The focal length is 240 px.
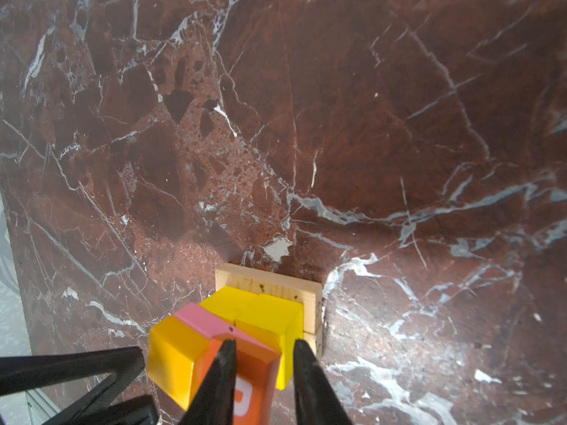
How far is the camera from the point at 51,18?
23.9 cm

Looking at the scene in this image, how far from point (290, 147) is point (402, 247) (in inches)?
3.21

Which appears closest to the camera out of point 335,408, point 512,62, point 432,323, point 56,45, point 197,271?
point 335,408

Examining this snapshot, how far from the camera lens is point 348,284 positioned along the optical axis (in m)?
0.147

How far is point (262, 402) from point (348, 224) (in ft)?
0.300

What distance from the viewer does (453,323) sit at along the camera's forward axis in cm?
12.8

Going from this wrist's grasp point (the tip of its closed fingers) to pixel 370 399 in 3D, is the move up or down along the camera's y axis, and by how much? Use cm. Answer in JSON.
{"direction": "down", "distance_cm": 5.6}

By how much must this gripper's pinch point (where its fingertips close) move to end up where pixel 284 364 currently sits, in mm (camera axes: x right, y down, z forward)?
(10, 20, 27)

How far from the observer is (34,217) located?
332 mm

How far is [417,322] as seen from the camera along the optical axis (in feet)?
0.440

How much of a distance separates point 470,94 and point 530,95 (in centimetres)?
1.9

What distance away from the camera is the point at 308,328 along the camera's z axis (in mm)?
145

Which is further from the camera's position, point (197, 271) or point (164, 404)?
point (164, 404)

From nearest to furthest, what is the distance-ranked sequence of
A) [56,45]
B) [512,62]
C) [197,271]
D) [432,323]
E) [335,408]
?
1. [335,408]
2. [512,62]
3. [432,323]
4. [197,271]
5. [56,45]

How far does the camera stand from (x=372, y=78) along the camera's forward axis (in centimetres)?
12.6

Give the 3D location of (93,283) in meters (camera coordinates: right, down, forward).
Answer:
(-0.239, 0.084, 0.279)

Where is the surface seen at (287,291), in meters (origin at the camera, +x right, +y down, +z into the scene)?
(0.001, 0.045, 0.148)

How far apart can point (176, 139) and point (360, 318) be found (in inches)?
7.06

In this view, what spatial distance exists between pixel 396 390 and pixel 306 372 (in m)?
0.102

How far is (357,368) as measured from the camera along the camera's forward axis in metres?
0.151

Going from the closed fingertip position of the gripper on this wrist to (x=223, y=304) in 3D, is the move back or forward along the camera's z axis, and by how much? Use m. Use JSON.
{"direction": "forward", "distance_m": 0.050}

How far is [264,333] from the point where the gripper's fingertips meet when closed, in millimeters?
26

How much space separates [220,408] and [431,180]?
124mm

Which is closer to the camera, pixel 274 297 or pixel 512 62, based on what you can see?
pixel 512 62

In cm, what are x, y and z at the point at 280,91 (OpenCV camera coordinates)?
(-0.3, -6.9, 14.7)

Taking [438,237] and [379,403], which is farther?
[379,403]

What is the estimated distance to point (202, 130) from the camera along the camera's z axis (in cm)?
17.5
